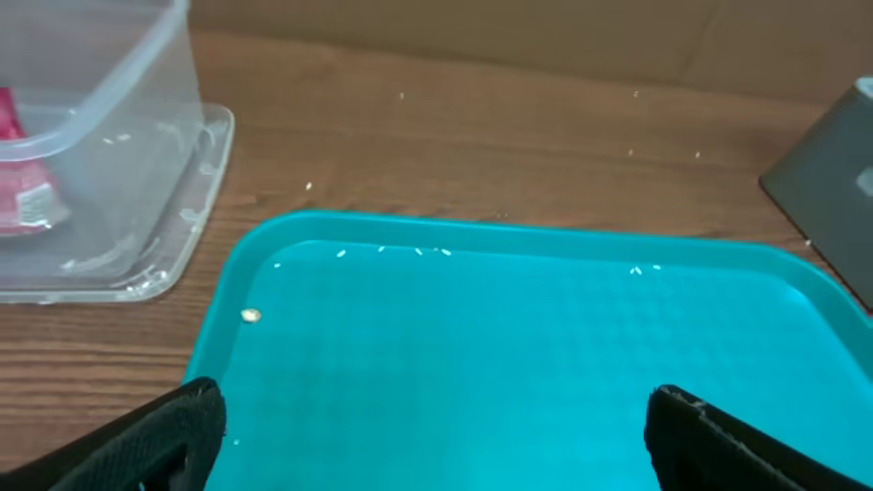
How far must I translate sideways so my jaws align with the red wrapper in inches? Roughly is fine.
left 7 inches
please estimate depth for the red wrapper
Measure in inches. Roughly is fine.
8 inches
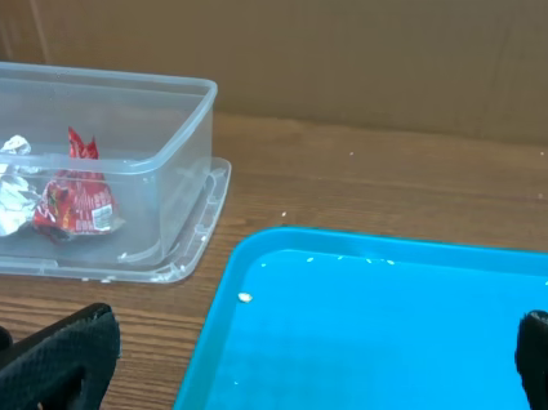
How far must I translate sideways so my jaws align with the red wrapper in inches? Roughly is fine.
left 7 inches
please estimate depth for the red wrapper
Measure in inches. Roughly is fine.
12 inches
